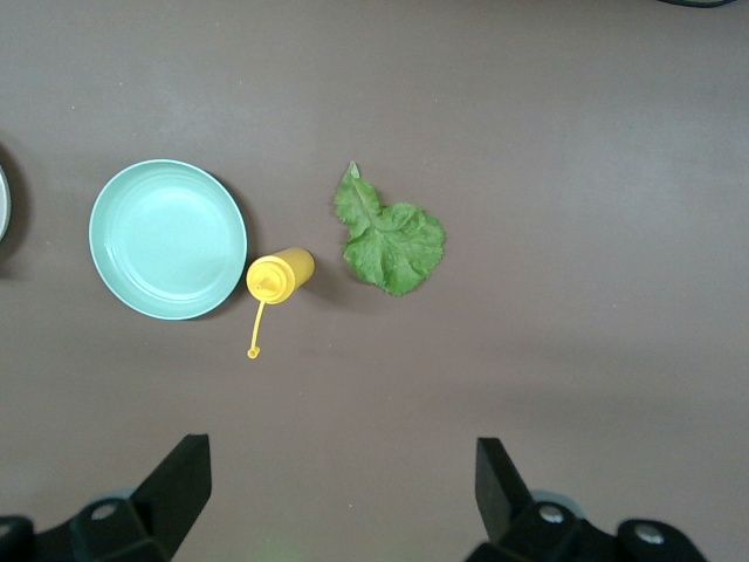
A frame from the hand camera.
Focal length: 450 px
I'm curious how wide the mint green plate is. Use centimeters. Return JSON.
=> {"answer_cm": 19.7}
What is the distance between the camera and the yellow squeeze bottle? Use centimeters. Return JSON.
=> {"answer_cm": 43.1}
